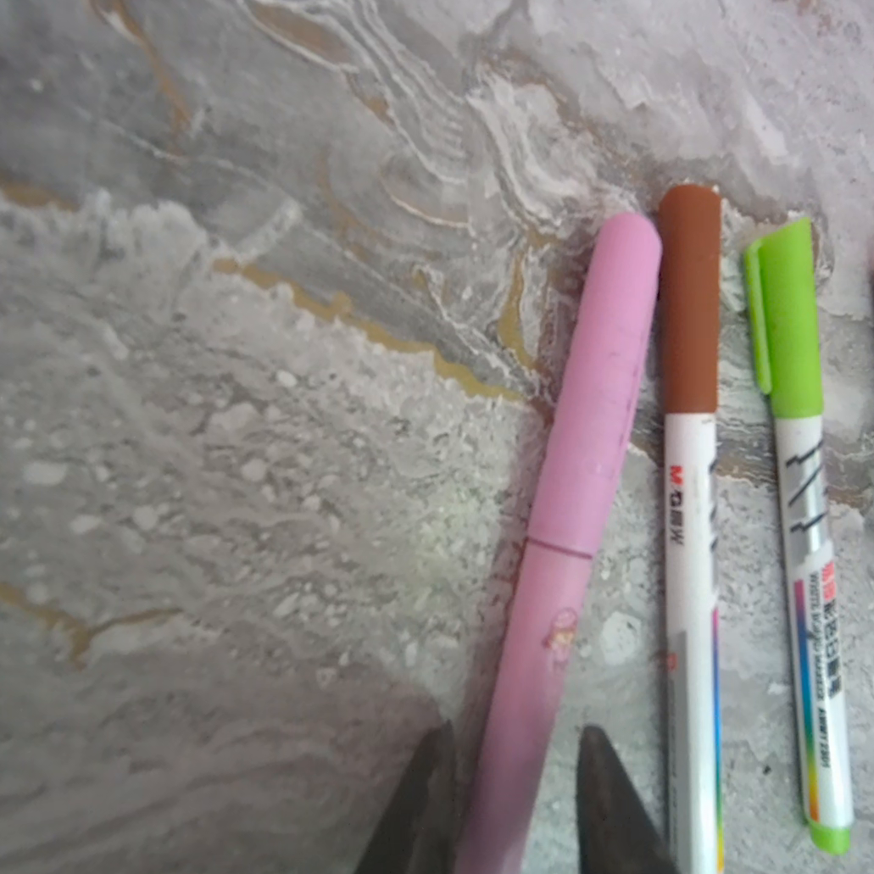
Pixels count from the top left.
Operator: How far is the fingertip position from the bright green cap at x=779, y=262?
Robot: about 10.9 cm
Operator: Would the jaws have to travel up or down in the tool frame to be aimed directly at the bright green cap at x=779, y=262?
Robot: up
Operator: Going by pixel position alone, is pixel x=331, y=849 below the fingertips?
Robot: yes
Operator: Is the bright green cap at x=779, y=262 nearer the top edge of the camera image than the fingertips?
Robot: yes
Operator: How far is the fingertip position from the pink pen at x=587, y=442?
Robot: about 5.1 cm
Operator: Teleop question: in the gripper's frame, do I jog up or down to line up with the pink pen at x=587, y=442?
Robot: up
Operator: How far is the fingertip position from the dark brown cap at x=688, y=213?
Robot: about 9.9 cm
